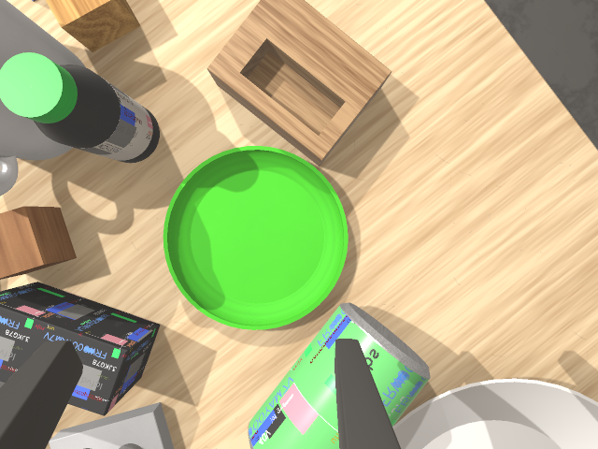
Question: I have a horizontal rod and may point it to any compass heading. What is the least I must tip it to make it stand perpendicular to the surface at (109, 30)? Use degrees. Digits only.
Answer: 0

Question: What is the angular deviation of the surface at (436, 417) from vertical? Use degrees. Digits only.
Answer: 57

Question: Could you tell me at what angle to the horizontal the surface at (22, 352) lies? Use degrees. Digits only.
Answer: 0

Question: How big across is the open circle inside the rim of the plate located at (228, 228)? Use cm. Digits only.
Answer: 12.7

